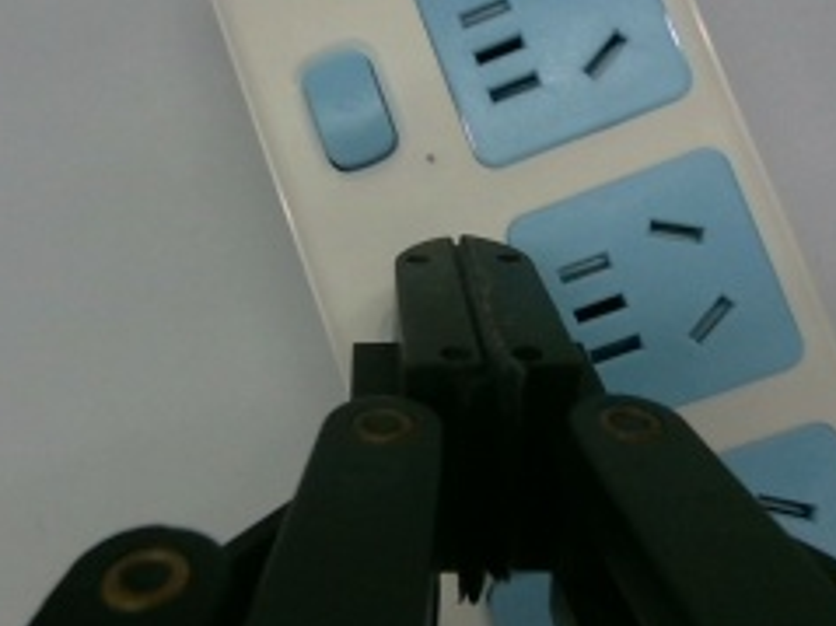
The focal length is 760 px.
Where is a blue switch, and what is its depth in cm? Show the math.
Location: (341, 92)
Endpoints: (329, 53), (369, 165)
Size in the image = √((369 - 329)² + (165 - 53)²) = 119 px
Physical size ≈ 1.9 cm
Distance from the camera = focal length × physical size / size in the image = 760 × 1.9 / 119 = 12.1 cm
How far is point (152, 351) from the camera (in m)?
0.15
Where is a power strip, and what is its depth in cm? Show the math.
Location: (491, 99)
Endpoints: (314, 289), (739, 119)
Size in the image = √((739 - 314)² + (289 - 119)²) = 458 px
Physical size ≈ 6.9 cm
Distance from the camera = focal length × physical size / size in the image = 760 × 6.9 / 458 = 11.4 cm
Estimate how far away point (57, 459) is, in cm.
15.5
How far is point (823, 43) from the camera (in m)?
0.14
